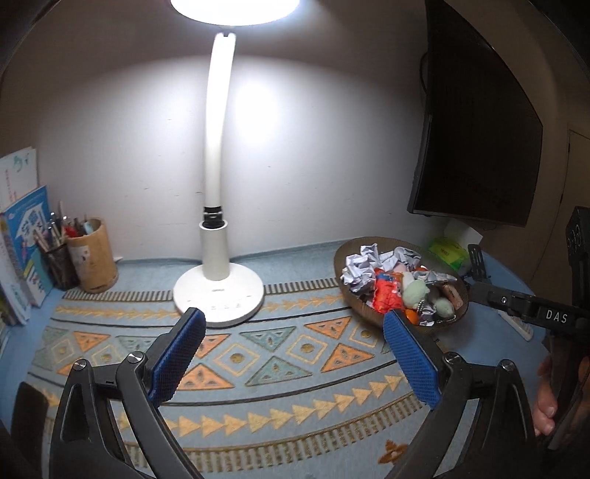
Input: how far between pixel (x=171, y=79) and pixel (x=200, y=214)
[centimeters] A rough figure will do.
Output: About 26 centimeters
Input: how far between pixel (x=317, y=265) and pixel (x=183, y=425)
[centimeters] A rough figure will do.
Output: About 40 centimeters
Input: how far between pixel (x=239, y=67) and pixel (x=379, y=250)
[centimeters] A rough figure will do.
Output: About 46 centimeters
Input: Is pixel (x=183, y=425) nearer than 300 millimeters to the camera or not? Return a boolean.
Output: True
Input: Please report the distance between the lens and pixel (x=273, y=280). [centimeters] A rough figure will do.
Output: About 43 centimeters
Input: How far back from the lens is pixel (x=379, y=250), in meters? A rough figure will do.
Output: About 0.48 meters
